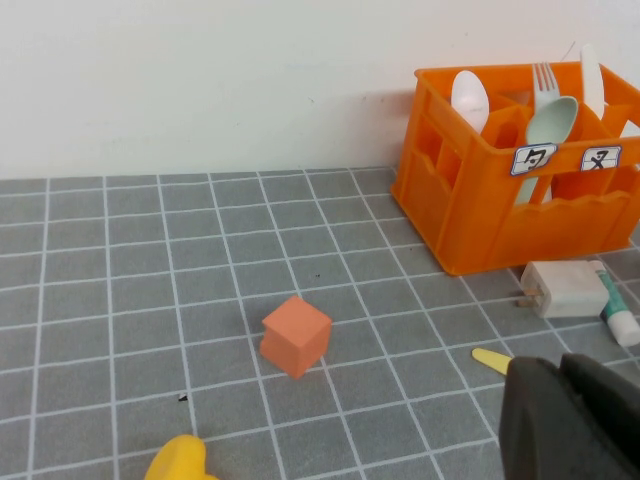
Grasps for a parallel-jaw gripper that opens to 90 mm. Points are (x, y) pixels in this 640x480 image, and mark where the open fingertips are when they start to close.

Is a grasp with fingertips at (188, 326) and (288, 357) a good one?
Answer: No

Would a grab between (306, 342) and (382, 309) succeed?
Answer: No

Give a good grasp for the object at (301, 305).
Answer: [[260, 316], [346, 360]]

